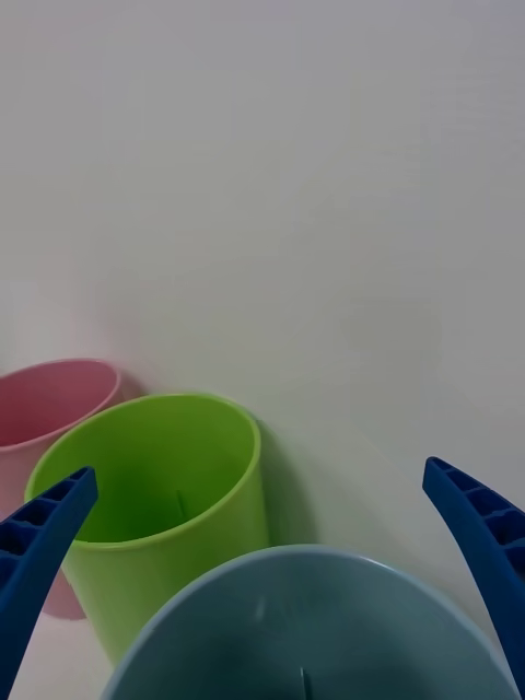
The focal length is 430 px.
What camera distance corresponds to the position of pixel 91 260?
0.42 meters

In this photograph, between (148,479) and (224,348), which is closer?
(224,348)

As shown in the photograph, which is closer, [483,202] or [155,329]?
[483,202]

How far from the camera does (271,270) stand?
0.898ft

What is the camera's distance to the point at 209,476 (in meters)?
0.40

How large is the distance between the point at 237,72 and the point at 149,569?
0.28 meters

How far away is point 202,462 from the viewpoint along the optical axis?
1.296ft

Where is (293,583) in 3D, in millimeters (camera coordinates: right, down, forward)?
(19, 122, 227)

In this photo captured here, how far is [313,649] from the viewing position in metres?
0.24

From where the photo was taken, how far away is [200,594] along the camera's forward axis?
0.690 ft

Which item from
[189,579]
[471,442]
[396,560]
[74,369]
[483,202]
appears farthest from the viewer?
[74,369]

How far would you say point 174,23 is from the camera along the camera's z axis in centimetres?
24.4

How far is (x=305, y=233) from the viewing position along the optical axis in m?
0.24

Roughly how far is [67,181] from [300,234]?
263 mm

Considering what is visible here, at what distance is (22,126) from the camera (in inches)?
15.96

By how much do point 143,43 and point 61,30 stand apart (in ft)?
0.32

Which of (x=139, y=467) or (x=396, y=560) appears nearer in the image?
(x=396, y=560)

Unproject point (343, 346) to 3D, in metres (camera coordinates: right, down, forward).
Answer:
(0.052, -0.004, 0.260)

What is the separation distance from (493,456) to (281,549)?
12.1cm

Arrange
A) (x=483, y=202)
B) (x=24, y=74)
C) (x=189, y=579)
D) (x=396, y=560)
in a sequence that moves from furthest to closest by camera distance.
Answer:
(x=24, y=74) > (x=396, y=560) > (x=189, y=579) > (x=483, y=202)

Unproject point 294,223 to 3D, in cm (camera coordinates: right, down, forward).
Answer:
(2.1, -7.4, 24.7)

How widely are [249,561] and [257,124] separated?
23.4cm

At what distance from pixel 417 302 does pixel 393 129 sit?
0.267ft
